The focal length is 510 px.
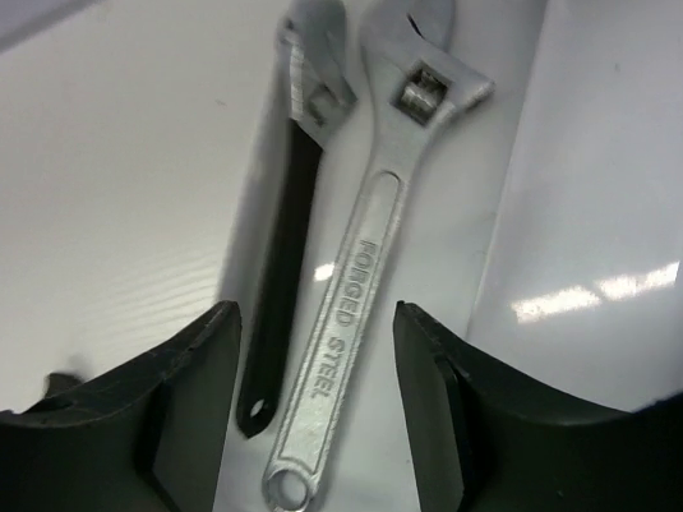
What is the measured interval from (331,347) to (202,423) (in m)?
0.11

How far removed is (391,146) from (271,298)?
0.278 feet

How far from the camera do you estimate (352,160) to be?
0.23 m

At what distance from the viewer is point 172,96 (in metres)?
0.26

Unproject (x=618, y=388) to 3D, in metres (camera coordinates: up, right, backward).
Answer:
(-0.050, 0.105, -0.196)

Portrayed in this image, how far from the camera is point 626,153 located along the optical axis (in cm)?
20.1

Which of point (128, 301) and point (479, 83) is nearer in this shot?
point (479, 83)

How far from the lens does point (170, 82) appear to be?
25.8 centimetres

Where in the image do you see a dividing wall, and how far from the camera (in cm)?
(524, 169), 21.0 cm

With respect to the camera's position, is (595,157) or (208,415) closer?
(208,415)

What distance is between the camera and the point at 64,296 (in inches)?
10.33

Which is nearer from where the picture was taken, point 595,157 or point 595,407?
point 595,407

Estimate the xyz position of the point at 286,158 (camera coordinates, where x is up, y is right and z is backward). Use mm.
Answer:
(43, -24, -220)

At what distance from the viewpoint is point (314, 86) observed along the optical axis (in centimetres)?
22.0

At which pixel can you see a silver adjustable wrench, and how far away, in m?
(386, 213), 0.219 m

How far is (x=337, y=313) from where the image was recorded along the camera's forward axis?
221mm

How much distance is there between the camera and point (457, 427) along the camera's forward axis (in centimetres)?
8.5

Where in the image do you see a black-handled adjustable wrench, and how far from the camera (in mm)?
[290, 239], 222 mm

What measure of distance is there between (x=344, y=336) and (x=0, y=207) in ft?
0.71

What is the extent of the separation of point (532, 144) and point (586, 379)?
9.5 centimetres
